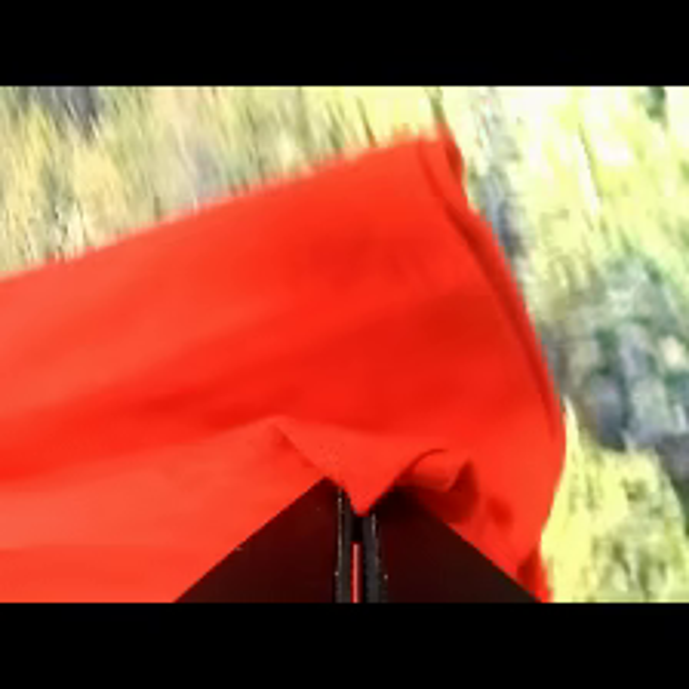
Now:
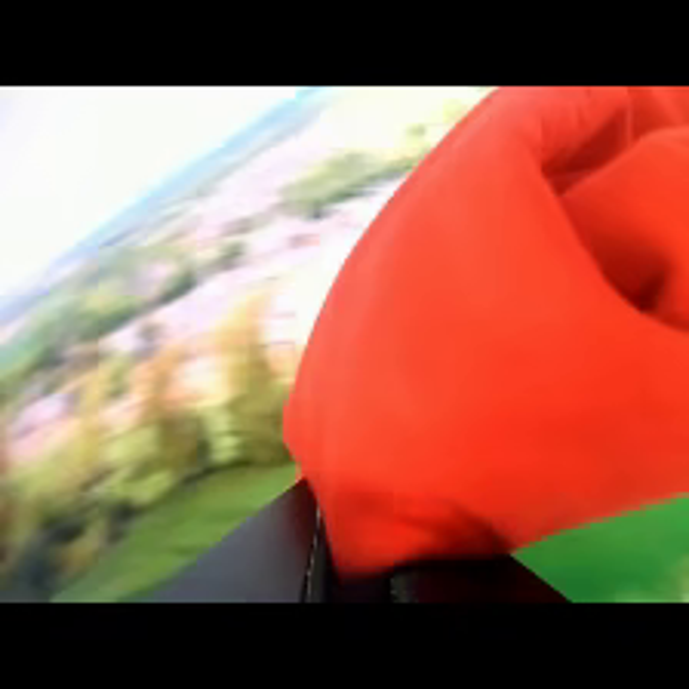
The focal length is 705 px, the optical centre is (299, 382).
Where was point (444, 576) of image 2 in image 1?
on the gripper
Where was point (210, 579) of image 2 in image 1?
on the gripper
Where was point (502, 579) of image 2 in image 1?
on the gripper
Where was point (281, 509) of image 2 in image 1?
on the gripper
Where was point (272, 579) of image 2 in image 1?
on the gripper
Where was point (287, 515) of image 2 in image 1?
on the gripper
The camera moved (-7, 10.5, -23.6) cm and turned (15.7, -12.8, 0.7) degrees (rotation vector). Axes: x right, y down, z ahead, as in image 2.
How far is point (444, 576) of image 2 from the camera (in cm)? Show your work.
Same point in image 1: it moves with the camera, so can't triangulate
Depth ≈ 10.9 cm
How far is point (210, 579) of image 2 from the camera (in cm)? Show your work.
Same point in image 1: it moves with the camera, so can't triangulate
Depth ≈ 10.7 cm
